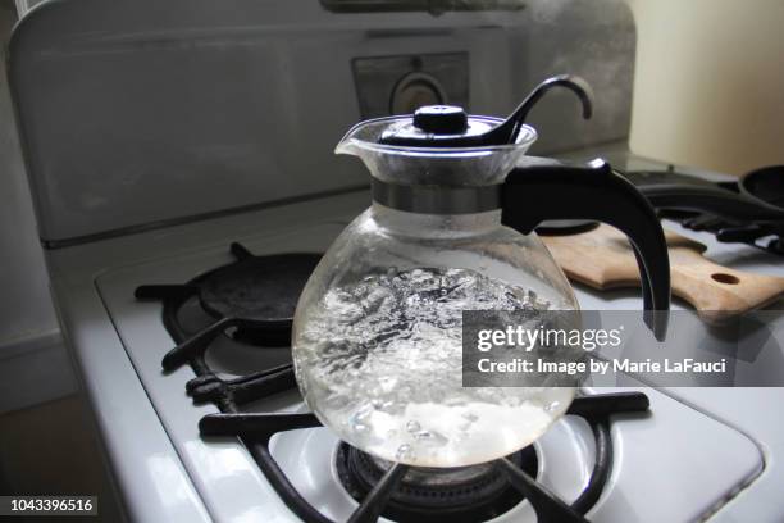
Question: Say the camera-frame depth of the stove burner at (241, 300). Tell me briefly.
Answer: 651 mm, roughly.

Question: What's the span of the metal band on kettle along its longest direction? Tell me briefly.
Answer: close to 66 mm

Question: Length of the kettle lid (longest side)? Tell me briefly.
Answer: Looks like 111 mm.

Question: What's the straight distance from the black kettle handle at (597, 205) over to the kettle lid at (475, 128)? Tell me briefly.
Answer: It comes to 78 mm.

